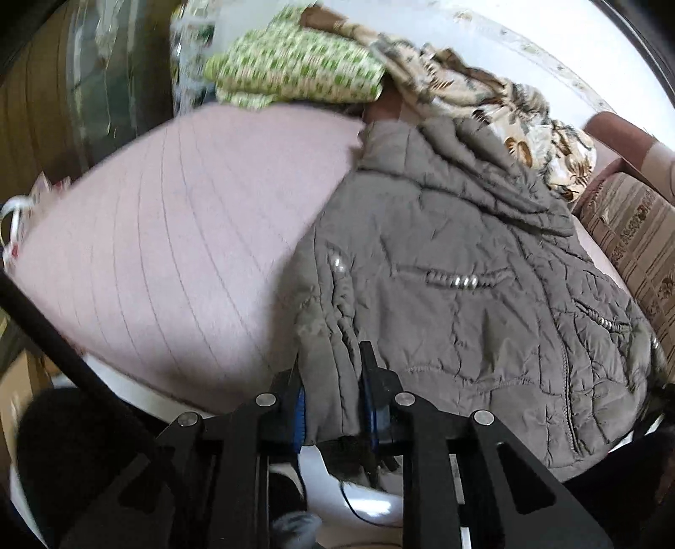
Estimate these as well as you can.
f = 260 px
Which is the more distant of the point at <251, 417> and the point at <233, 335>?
the point at <233, 335>

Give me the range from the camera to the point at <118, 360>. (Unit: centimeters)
~14.6 cm

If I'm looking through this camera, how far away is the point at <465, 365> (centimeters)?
~16.6 cm

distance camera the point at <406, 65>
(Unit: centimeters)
~48.5 cm

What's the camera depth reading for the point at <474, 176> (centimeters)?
~33.3 cm

